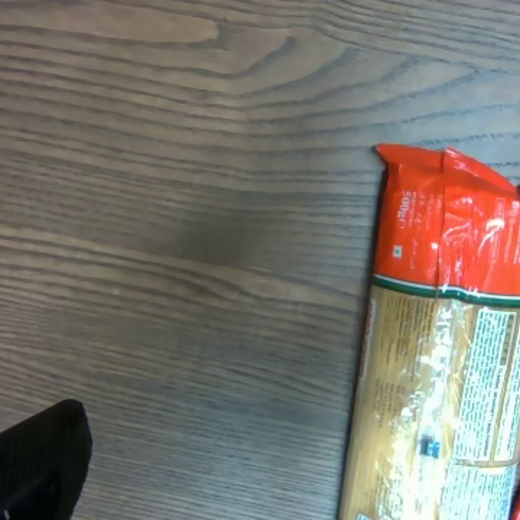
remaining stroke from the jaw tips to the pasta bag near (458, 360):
10.2 centimetres.
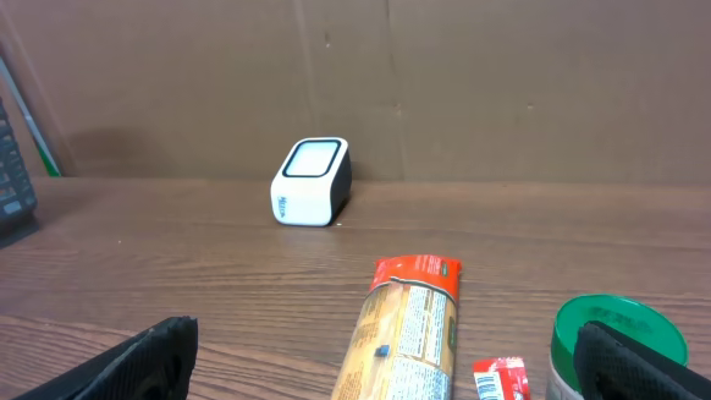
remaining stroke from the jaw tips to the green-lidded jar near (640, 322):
10.3 centimetres.
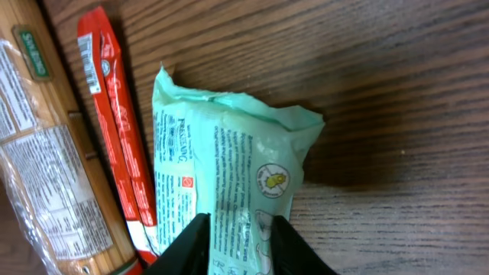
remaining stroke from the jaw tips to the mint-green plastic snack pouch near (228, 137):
1.0 centimetres.
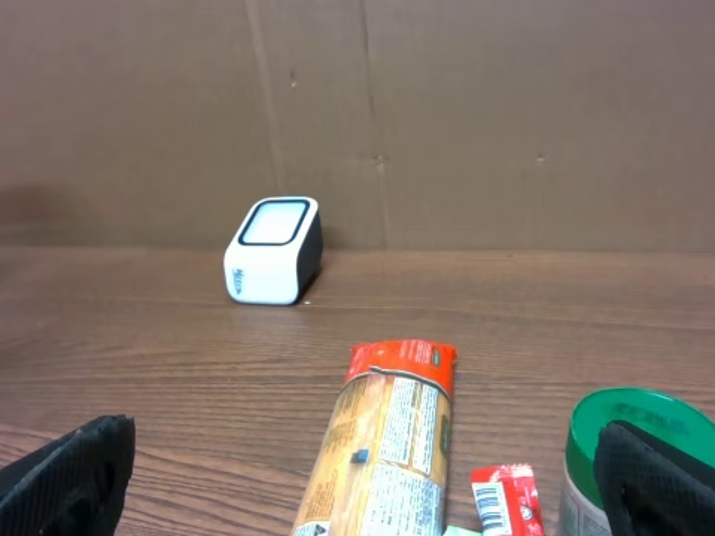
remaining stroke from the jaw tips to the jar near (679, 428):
9.9 centimetres.
